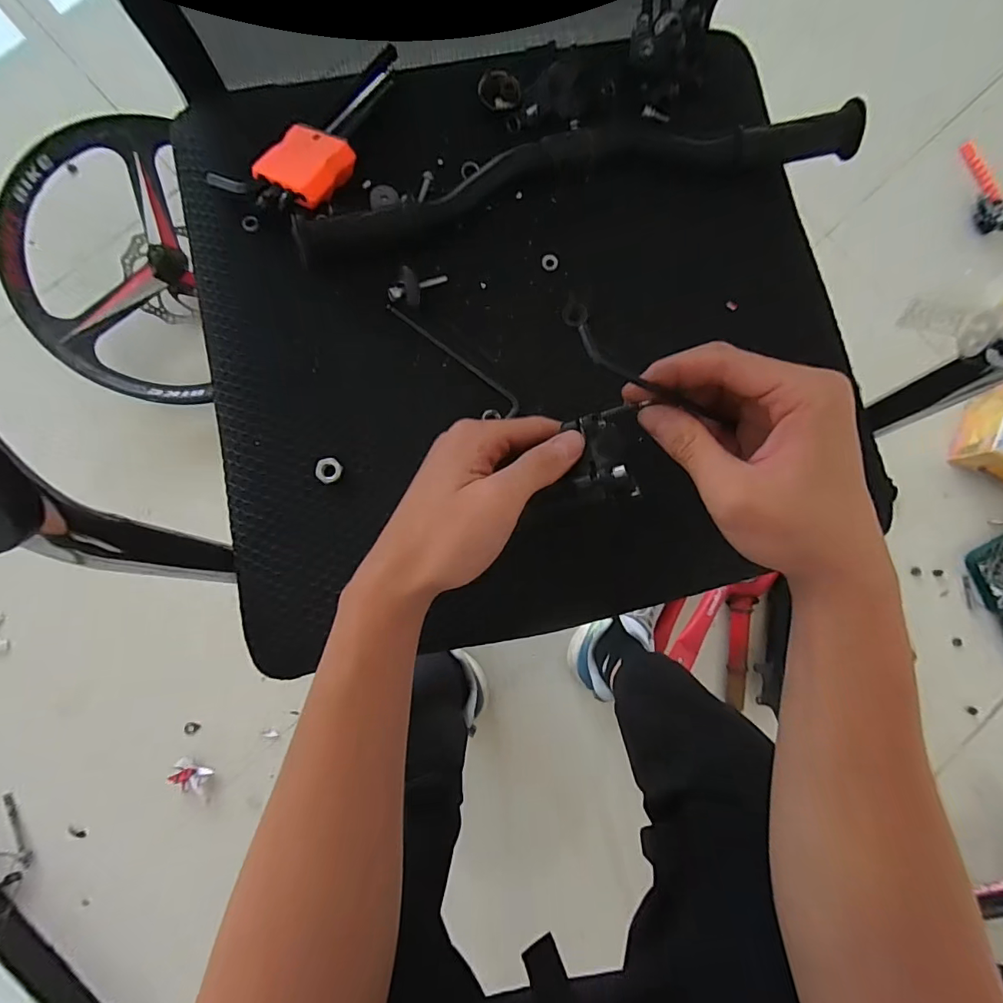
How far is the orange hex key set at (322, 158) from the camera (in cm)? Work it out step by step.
Endpoints: (260, 194), (397, 61)
Real size: about 13.8 cm
Size in pixels = sqrt((397 - 260)^2 + (194 - 61)^2) = 191 px
Focal length: about 470 px
Depth = focal length * real size / size in pixels = 470 * 13.8 / 191 = 34.0 cm
